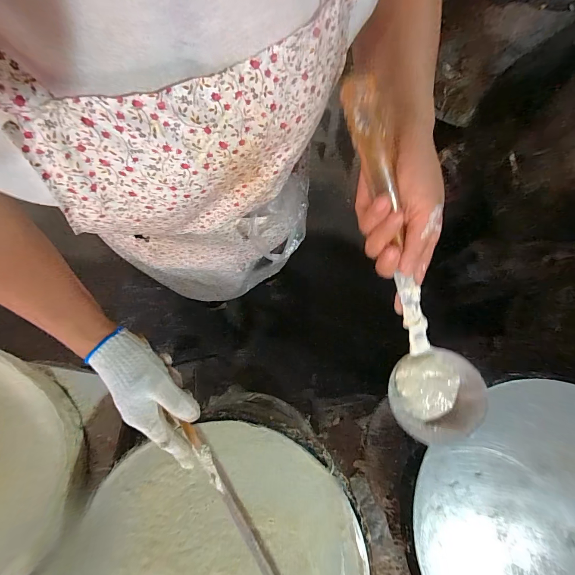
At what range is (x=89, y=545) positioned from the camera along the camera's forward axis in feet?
1.409

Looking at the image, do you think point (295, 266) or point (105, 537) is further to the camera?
point (295, 266)

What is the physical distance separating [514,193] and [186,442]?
0.983 m

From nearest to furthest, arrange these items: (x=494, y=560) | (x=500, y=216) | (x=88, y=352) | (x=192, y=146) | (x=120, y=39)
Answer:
(x=120, y=39)
(x=192, y=146)
(x=88, y=352)
(x=494, y=560)
(x=500, y=216)

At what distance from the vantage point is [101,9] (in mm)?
164

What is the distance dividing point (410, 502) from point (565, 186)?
2.516ft

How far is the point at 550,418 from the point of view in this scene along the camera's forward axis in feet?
1.480

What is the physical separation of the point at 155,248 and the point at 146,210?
0.237 m

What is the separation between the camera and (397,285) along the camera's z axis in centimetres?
32.6

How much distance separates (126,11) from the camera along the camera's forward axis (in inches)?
6.65

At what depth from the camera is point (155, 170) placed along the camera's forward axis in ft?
0.743

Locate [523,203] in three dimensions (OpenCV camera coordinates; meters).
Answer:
(0.621, -0.222, 0.854)

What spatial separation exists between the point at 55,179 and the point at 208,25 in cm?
13.3

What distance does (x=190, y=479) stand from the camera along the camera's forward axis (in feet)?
1.411

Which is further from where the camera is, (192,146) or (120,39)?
(192,146)

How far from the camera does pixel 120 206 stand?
0.249 metres

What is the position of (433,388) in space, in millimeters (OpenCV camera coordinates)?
(161, 111, 357)

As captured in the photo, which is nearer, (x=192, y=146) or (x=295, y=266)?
(x=192, y=146)

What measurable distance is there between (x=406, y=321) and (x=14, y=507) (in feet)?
2.205

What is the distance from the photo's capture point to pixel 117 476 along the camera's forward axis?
0.444 m

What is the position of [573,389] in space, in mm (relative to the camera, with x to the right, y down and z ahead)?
(410, 146, 464)

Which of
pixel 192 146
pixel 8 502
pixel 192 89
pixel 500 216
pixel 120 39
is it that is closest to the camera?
pixel 120 39

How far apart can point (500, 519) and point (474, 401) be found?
216 mm
